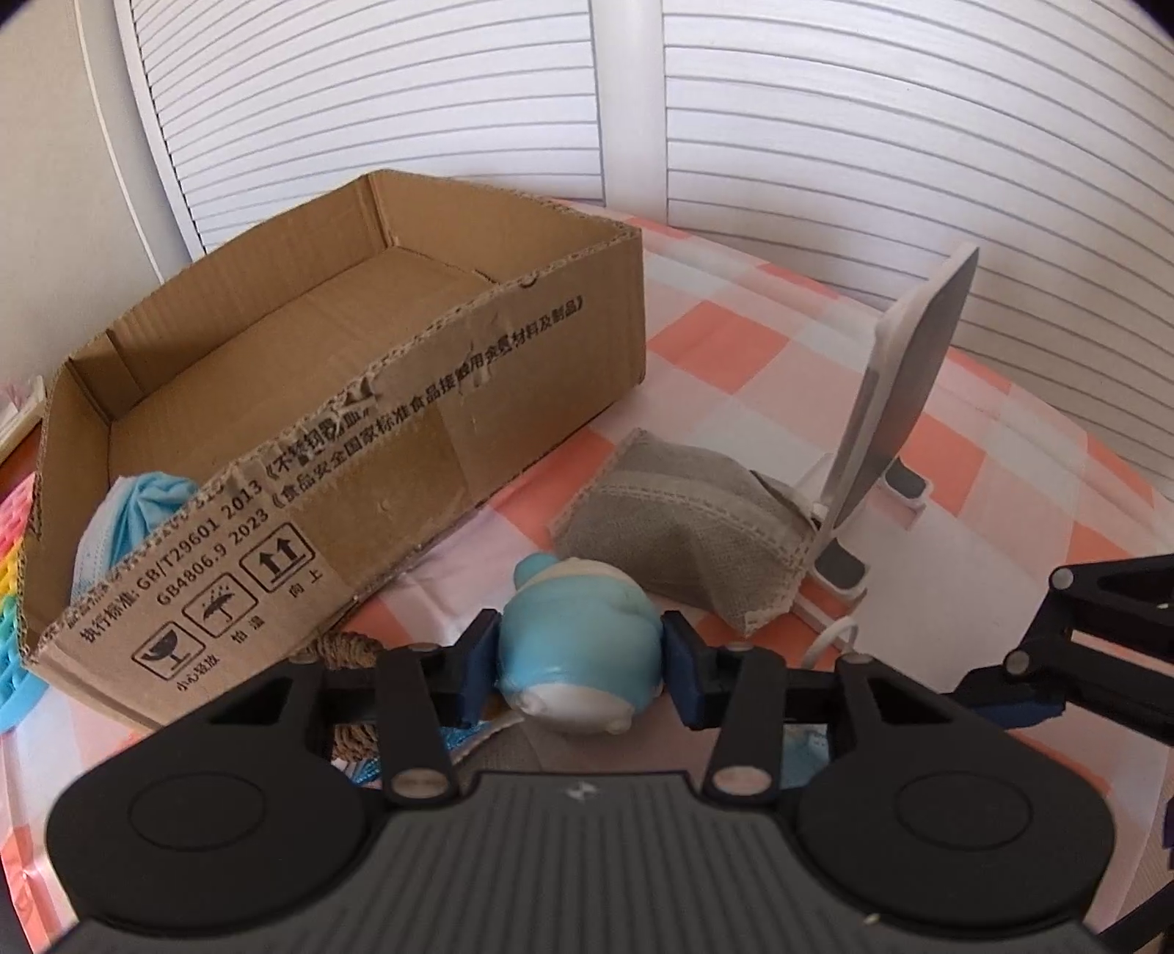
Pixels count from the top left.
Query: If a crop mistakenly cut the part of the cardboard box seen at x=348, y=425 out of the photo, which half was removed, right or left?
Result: left
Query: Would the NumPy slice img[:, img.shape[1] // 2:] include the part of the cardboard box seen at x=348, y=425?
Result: no
